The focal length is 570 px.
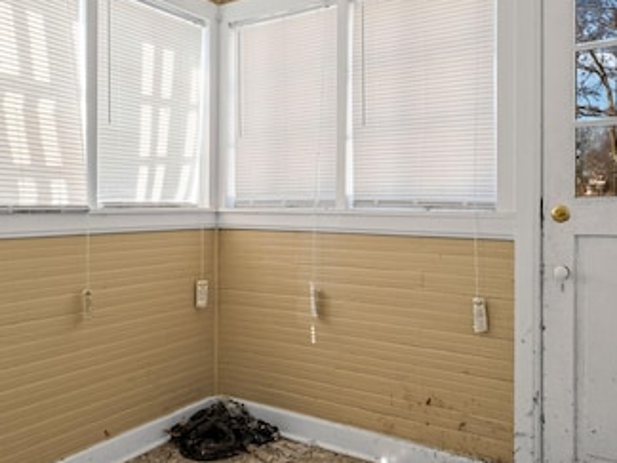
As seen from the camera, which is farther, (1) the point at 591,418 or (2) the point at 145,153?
(2) the point at 145,153

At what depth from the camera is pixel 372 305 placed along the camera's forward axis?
297 centimetres

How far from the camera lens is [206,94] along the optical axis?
342cm

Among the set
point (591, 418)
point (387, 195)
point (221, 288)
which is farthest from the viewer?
point (221, 288)

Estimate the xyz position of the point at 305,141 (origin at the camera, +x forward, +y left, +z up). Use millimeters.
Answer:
(3183, 17, 507)

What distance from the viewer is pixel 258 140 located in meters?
3.37

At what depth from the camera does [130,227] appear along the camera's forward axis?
2946 mm

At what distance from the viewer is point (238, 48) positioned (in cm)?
343

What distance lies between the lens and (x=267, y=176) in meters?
3.34

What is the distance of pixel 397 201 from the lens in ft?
9.53

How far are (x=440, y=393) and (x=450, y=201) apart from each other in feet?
3.02

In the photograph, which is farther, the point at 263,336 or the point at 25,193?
the point at 263,336

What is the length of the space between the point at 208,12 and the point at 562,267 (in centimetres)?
242

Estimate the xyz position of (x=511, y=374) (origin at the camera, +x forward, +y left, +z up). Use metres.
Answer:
(2.58, -0.90, -0.63)

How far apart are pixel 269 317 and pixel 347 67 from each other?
1.47m

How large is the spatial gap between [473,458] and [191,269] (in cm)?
178

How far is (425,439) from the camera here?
9.27ft

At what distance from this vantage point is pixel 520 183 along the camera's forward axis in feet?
8.23

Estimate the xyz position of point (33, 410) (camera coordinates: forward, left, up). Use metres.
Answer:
(2.56, 1.22, -0.79)

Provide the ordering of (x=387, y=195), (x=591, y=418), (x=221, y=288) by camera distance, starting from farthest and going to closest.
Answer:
(x=221, y=288)
(x=387, y=195)
(x=591, y=418)

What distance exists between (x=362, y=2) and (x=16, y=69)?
1710 mm

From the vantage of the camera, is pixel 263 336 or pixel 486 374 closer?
pixel 486 374

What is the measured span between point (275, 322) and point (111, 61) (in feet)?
5.46
